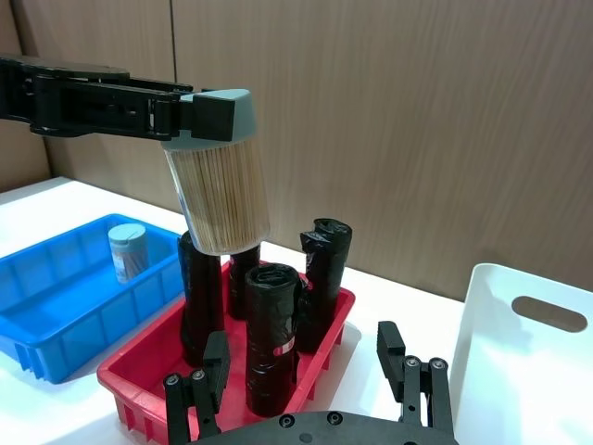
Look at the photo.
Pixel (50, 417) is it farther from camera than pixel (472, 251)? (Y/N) N
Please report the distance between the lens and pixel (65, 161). That's 34.1 inches.
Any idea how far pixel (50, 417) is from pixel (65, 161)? ~27.1 inches
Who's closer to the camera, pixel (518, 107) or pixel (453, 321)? Closer: pixel (518, 107)
